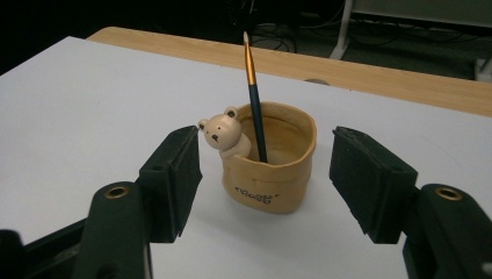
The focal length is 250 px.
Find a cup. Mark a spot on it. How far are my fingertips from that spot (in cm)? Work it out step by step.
Where the fingertips would meet: at (265, 154), depth ≈ 11.2 cm
Cup: at (267, 186), depth ≈ 19.5 cm
Ahead = object depth - fingertip depth = 19.5 - 11.2 = 8.3 cm
Right of the fingertips ≈ 0.8 cm
Down from the fingertips ≈ 3.0 cm
Straight-line distance = √(ahead² + right² + down²) = √(8.3² + 0.8² + 3.0²) = 8.9 cm
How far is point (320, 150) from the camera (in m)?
0.28
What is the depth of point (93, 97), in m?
0.40
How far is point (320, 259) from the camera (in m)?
0.20
